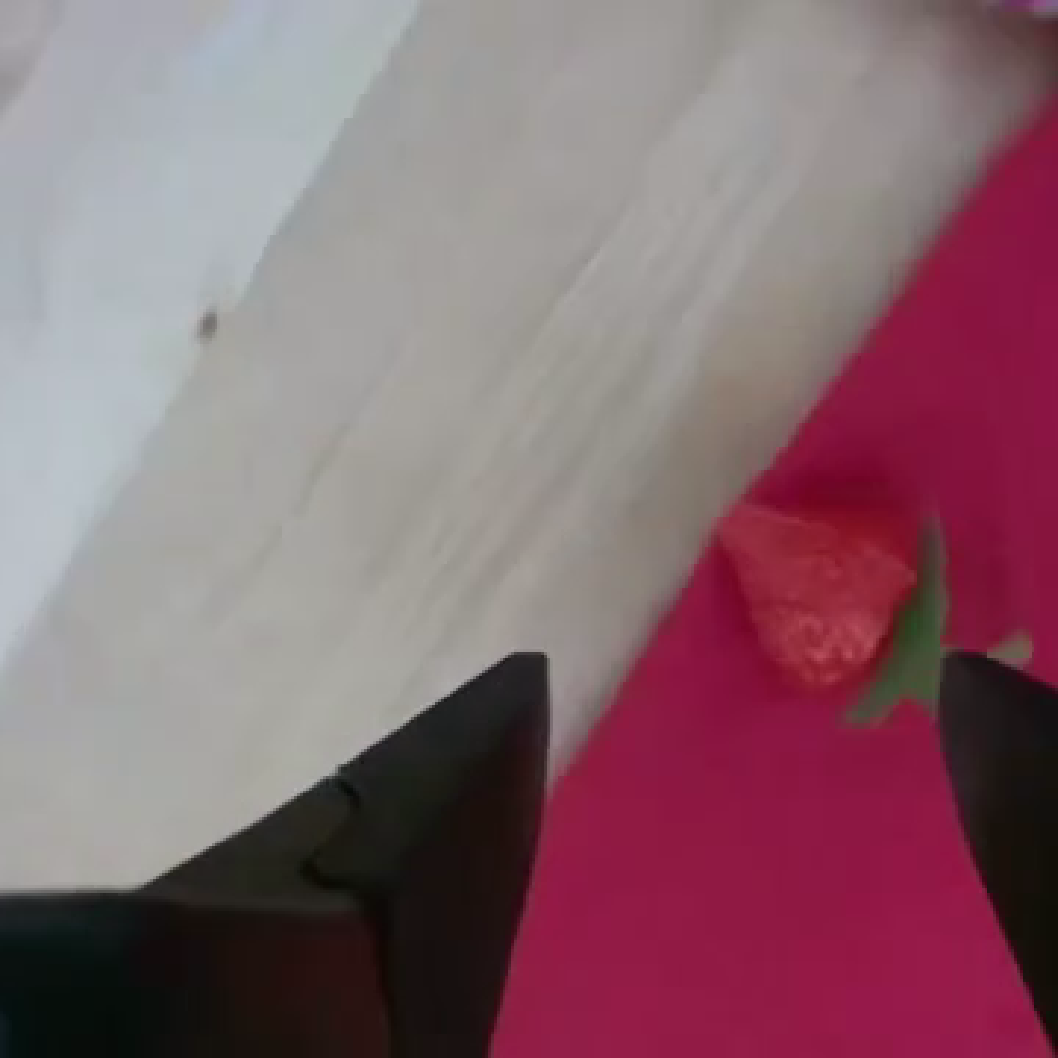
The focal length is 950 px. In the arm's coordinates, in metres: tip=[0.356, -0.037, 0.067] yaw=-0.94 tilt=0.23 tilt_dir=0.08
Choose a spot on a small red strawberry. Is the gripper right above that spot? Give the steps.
Small red strawberry: pixel (827, 598)
Going straight down, the gripper lands at: (675, 584)
Offset right in the picture ≈ 0.024 m
Offset up in the picture ≈ 0.000 m
Picture right, in the arm's axes = (cos(yaw), sin(yaw)) = (cos(-0.94), sin(-0.94)) = (0.590, -0.808)
Picture up, in the arm's axes = (-sin(yaw), cos(yaw)) = (0.808, 0.590)
Move = offset right × picture right + offset up × picture up = 0.024 × (0.590, -0.808) + 0.000 × (0.808, 0.590) = (0.014, -0.019) m
Target = tip + move = (0.356, -0.037) + (0.014, -0.019) = (0.370, -0.056) m
Distance to move = √(0.014² + (-0.019)²) = 0.024 m
Lined up (within 0.02 m)? 0.024 ≥ 0.02, so no
